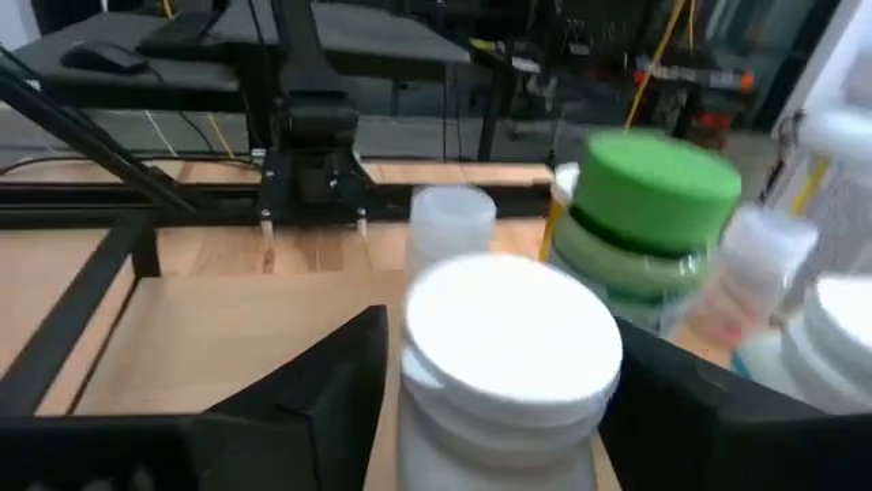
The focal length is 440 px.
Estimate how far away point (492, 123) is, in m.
2.61
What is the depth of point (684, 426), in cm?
6.4
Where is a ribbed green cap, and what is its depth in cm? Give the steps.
Position in the image: (658, 190)
Edge pixels: (583, 170), (730, 211)
Apparent span = √((730 − 583)² + (211 − 170)²) = 153 px
True span ≈ 4.0 cm
Depth = focal length × true span / apparent span = 440 × 4.0 / 153 = 11.5 cm
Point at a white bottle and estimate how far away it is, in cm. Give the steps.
Position in the image: (512, 352)
Edge pixels: (402, 370), (617, 376)
Apparent span = √((617 − 402)² + (376 − 370)²) = 215 px
True span ≈ 3.4 cm
Depth = focal length × true span / apparent span = 440 × 3.4 / 215 = 7.0 cm
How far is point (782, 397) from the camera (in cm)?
6.2
